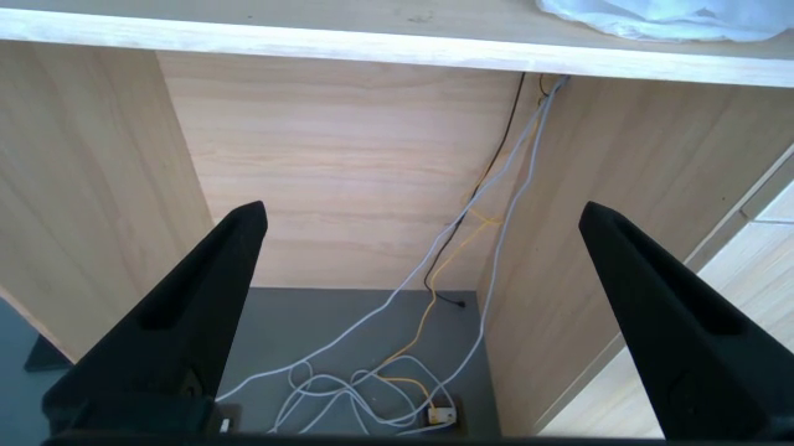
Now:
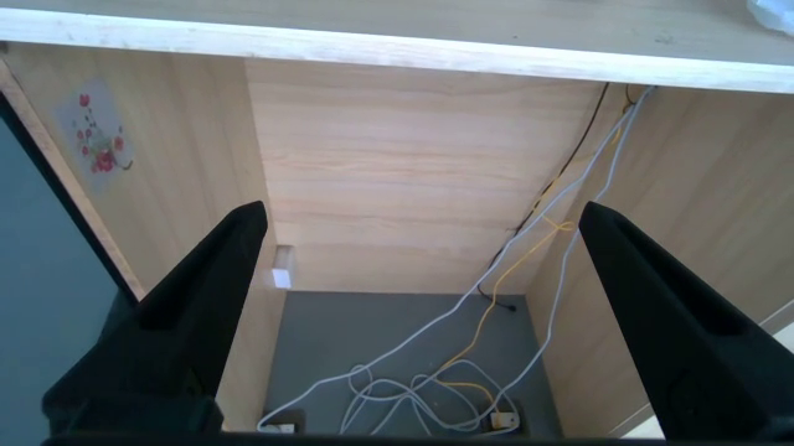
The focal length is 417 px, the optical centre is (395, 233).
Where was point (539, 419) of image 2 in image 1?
[477, 415]
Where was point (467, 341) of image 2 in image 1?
[411, 337]
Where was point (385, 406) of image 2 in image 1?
[322, 402]
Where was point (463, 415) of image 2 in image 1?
[400, 410]
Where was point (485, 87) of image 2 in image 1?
[401, 80]
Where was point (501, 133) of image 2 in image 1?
[425, 126]
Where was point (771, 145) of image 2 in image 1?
[647, 133]
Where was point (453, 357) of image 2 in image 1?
[396, 352]
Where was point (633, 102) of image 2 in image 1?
[546, 93]
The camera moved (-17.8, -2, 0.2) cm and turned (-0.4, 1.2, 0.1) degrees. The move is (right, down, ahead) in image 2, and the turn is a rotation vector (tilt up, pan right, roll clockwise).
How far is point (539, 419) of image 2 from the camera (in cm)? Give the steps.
In image 1: (477, 415)
Lens distortion: small
Without the rotation = (477, 415) rotated by (0.4, -1.2, -0.1) degrees = (468, 411)
Parallax in x = 468 - 539 = -71 px
Pixels from centre = 468 - 395 = 73 px
Depth = (focal length * move right - pixels from centre * move ahead) / parallax = (417 * (-17.8) - 73 * 0.2) / (-71) = (-7422.6 - 14.6) / (-71) = -7437.2 / (-71) = 104.7 cm
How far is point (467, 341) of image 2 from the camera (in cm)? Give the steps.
In image 1: (411, 337)
Lens distortion: small
Without the rotation = (411, 337) rotated by (0.4, -1.2, -0.1) degrees = (402, 334)
Parallax in x = 402 - 467 = -65 px
Pixels from centre = 402 - 395 = 7 px
Depth = (focal length * move right - pixels from centre * move ahead) / parallax = (417 * (-17.8) - 7 * 0.2) / (-65) = (-7422.6 - 1.4) / (-65) = -7424 / (-65) = 114.2 cm
